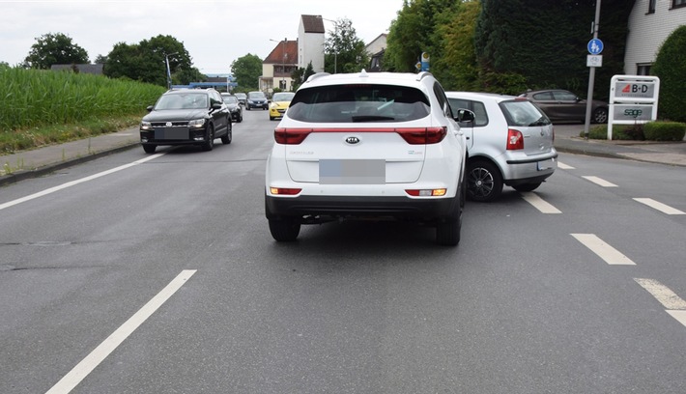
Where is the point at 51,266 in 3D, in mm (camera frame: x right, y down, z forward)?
(-2710, 643, 6391)

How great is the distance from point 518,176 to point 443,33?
34.6m

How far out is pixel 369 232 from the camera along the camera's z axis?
25.9 ft

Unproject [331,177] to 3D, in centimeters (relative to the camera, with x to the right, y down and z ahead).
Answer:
(-10, -18, 626)

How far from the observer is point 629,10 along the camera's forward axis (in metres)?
31.4

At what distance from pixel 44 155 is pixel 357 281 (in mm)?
12233

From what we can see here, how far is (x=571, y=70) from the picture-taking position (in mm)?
31781

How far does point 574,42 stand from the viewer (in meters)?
32.0

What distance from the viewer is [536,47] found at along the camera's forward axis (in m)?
32.2

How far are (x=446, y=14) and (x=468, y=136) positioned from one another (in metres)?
40.0

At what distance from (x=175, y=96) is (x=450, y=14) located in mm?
32161

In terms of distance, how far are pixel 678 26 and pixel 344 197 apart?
2390 cm

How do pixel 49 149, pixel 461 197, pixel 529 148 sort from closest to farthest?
pixel 461 197, pixel 529 148, pixel 49 149

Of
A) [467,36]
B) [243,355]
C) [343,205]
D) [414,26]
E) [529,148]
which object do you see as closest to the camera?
[243,355]

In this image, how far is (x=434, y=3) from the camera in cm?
5341

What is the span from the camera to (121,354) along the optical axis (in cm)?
417

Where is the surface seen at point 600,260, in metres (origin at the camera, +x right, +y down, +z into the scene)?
(2.47, 0.61, 6.60)

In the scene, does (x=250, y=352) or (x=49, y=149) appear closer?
(x=250, y=352)

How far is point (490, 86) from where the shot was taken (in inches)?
1318

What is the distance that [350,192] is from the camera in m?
6.21

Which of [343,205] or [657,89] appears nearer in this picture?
[343,205]

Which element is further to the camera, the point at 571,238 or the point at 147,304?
the point at 571,238

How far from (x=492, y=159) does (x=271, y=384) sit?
6625 mm
